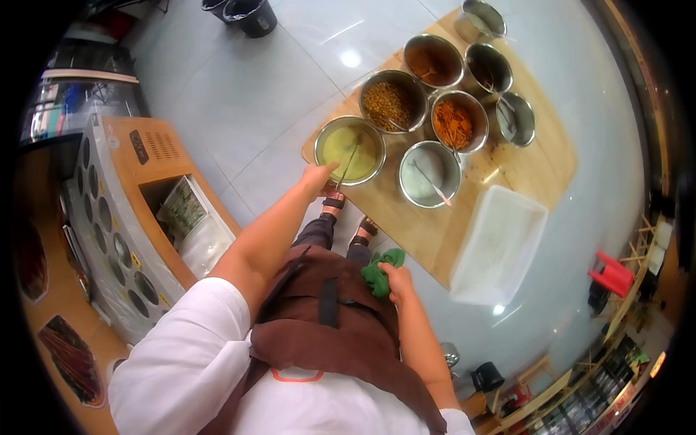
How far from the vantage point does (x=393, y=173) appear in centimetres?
58.1

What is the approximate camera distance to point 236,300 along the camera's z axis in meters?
0.21

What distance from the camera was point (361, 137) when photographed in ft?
1.80

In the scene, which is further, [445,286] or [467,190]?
[445,286]

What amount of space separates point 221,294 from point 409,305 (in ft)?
1.17

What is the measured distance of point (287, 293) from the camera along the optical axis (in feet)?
1.35

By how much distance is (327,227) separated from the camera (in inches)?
39.83

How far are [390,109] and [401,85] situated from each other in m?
0.08

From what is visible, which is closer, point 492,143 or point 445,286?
point 492,143

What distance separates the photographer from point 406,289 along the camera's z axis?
450 mm

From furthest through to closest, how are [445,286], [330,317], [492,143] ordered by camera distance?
[445,286]
[492,143]
[330,317]

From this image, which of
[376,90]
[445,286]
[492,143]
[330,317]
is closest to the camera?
[330,317]

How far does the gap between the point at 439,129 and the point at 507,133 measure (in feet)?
0.80

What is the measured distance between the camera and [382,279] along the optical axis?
49.4 centimetres

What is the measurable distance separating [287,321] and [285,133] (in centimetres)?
97.4

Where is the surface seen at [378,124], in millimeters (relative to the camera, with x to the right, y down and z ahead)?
(64, -240, 531)

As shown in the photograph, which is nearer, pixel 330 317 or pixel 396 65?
pixel 330 317

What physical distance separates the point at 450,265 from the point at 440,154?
0.35 meters

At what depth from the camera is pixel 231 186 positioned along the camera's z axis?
1.07 metres

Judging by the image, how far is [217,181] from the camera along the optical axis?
106.0 centimetres

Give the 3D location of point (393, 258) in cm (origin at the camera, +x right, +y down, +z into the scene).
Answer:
(9.4, 9.1, 50.6)

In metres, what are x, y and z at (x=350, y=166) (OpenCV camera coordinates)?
(-0.005, -0.136, 0.571)

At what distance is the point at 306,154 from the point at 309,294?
0.36 meters
